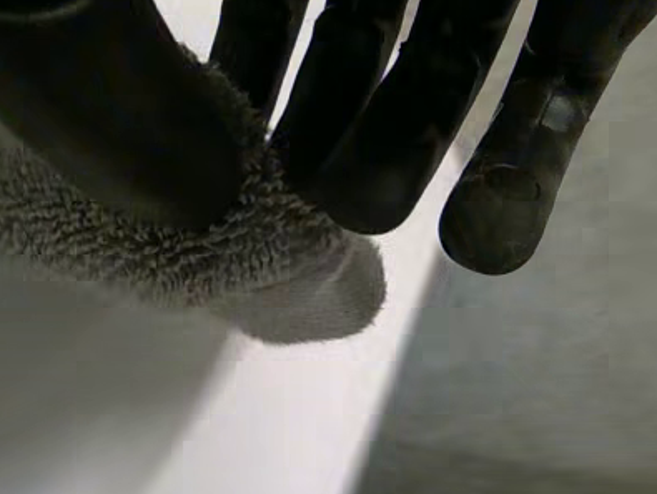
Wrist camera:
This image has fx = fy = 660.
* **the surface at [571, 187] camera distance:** 64 cm.
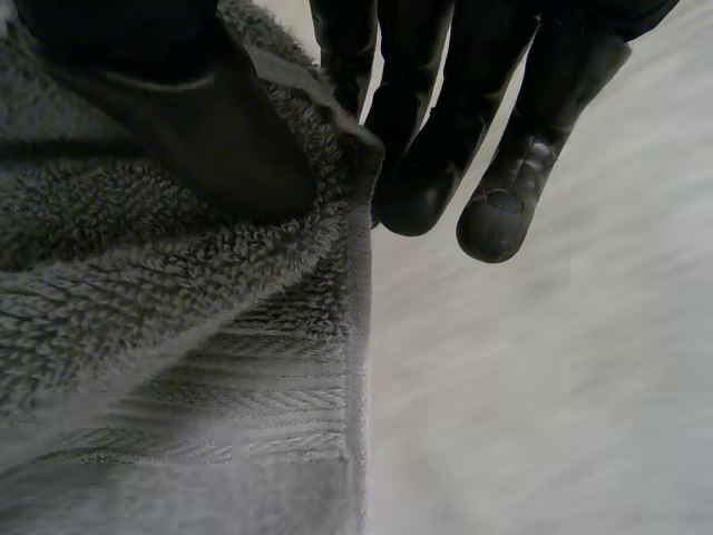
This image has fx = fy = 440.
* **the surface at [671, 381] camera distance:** 47 cm.
